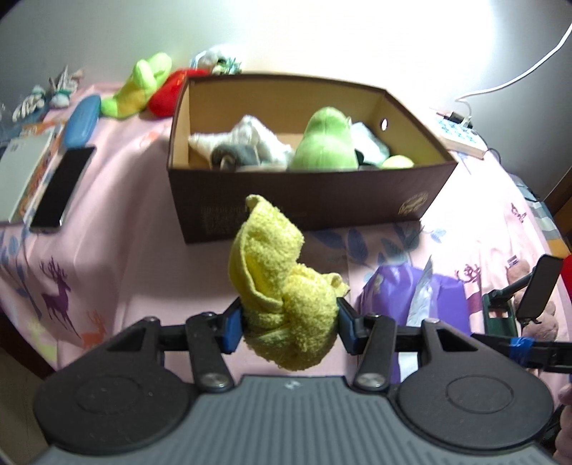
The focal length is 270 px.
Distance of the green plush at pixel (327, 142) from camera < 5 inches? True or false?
False.

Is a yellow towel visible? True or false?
True.

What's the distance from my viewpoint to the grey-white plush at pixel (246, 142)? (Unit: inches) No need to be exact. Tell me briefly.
Somewhere near 13 inches.

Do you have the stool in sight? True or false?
False.

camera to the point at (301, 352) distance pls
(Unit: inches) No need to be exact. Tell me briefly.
5 inches, roughly.

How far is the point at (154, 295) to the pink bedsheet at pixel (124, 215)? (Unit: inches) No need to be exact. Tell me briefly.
5 inches

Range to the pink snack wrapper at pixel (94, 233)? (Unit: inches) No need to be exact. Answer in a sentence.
I don't see the pink snack wrapper anywhere in the frame.

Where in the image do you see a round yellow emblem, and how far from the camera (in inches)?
I can't find the round yellow emblem in this picture.

